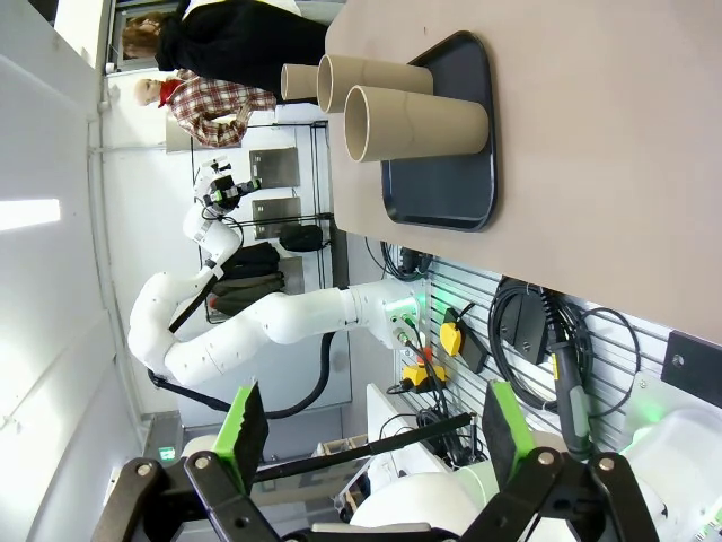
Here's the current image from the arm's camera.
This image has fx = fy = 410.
Input: Who's closer to the camera, the spot at (262,321) or the rack at (530,328)? Tell me briefly.
Output: Closer: the rack at (530,328)
Input: Quick one: depth of the tray at (451,192)? I need it in metres. Roughly is fine. Tell me briefly.
Output: Somewhere near 0.6 m.
Input: Tell me the distance between the spot at (61,232) and the rack at (530,328). I need it in metres. Roughly is fine. Answer in a sentence.
Output: The distance is about 3.4 m.
Input: How far off is the spot at (262,321) from the tray at (451,192)? I need it in metres. Roughly is fine. Tell me briefly.
Output: Approximately 0.6 m.
Input: Camera-to-spot at (205,123) range? I need it in metres. Roughly is fine. Answer in a sentence.
Output: I'd say 2.1 m.
Input: Which sits further from the lens, the spot at (49,84) or the spot at (75,252)? Answer in a sentence.
Output: I'd go with the spot at (75,252).
Input: Which sits further from the lens, the spot at (81,314) or the spot at (49,139)? Tell me briefly.
Output: The spot at (81,314).
